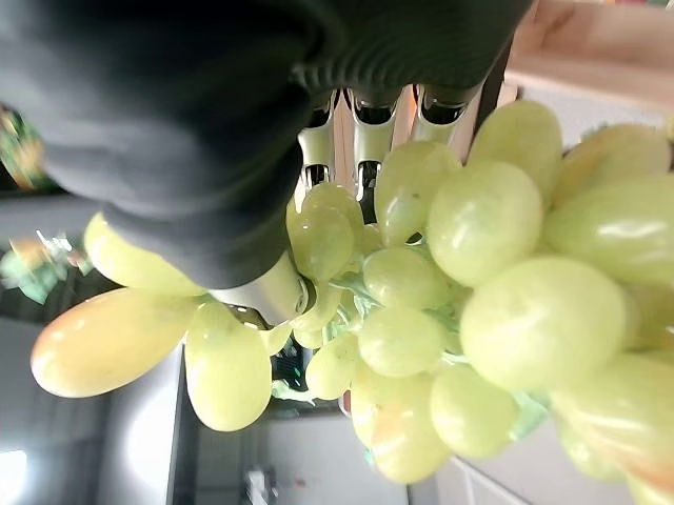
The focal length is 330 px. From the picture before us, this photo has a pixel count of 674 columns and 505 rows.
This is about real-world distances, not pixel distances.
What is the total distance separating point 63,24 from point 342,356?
11.8cm

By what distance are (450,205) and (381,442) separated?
0.07m

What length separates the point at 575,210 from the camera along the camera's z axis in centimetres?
6.7

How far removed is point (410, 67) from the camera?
0.215ft

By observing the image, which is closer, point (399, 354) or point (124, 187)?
point (124, 187)

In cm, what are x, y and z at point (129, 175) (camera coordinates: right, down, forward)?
(-2.9, -1.4, 5.0)

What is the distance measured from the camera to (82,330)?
0.10 m

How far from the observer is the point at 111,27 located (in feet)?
0.12

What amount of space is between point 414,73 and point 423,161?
0.03 m

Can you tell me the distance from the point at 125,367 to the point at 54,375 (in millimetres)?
19

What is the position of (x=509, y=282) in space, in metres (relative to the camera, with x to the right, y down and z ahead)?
(0.038, 0.003, 0.067)

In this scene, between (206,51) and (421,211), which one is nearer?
(206,51)

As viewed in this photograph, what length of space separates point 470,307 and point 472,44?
0.05 meters

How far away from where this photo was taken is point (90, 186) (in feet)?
0.17

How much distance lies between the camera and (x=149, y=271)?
0.10m

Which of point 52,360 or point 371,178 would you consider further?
point 371,178

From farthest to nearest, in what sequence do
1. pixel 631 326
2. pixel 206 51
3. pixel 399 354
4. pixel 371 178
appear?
pixel 371 178 > pixel 399 354 > pixel 631 326 > pixel 206 51

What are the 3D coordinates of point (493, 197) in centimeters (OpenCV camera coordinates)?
(3.4, -1.4, 6.5)

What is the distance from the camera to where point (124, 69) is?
39 millimetres

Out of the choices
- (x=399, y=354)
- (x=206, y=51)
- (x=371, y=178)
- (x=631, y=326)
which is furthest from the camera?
(x=371, y=178)

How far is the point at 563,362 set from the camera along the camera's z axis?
6.1 centimetres

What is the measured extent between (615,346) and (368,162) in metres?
0.11

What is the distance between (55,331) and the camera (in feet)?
0.34
